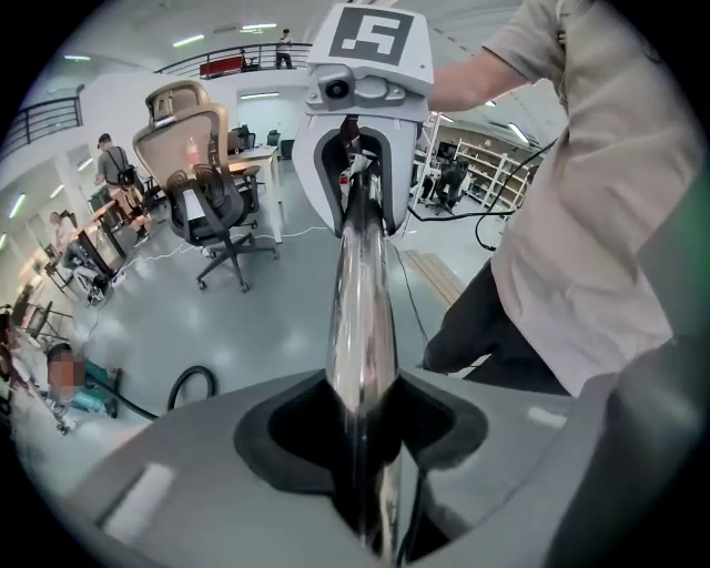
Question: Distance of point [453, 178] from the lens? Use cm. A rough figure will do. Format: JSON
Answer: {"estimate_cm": 262}

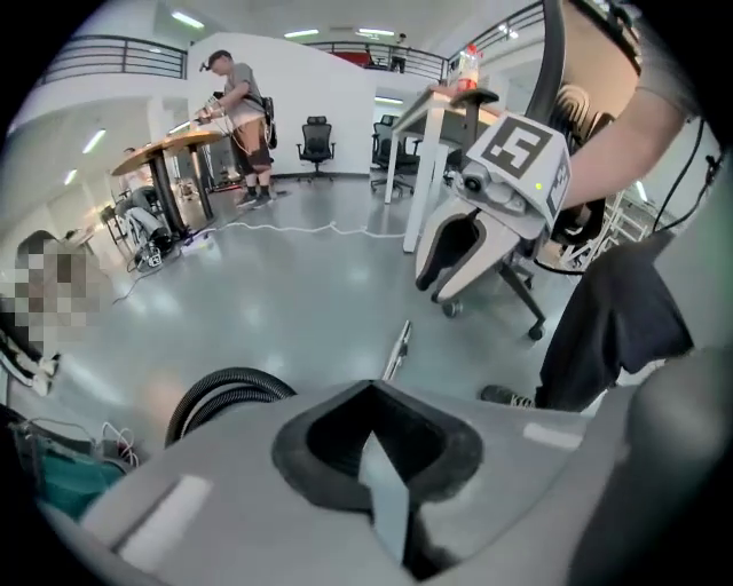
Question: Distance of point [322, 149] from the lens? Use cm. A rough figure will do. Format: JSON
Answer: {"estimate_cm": 252}

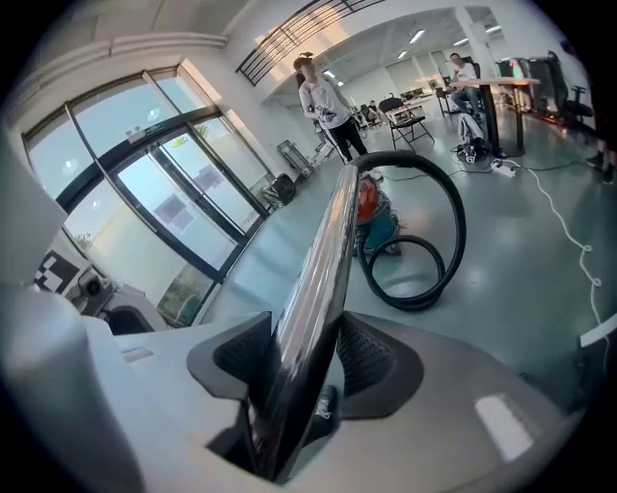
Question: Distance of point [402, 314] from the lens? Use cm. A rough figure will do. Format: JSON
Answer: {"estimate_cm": 62}

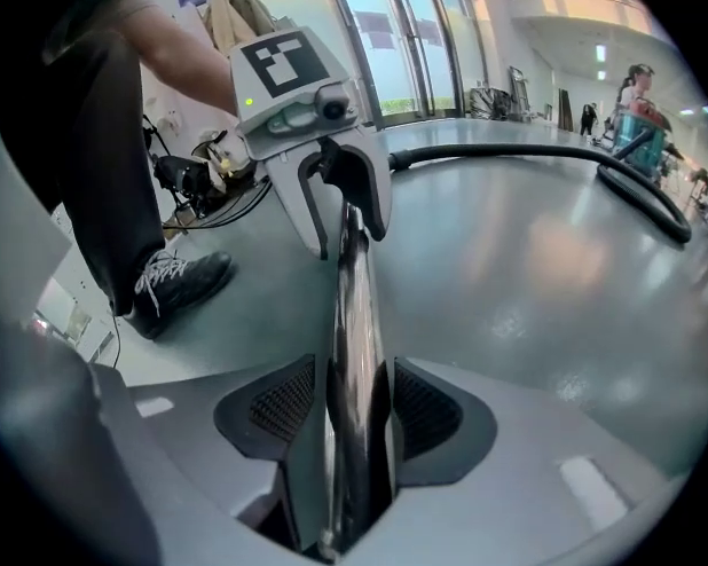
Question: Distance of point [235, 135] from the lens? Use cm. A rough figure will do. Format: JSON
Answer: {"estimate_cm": 74}

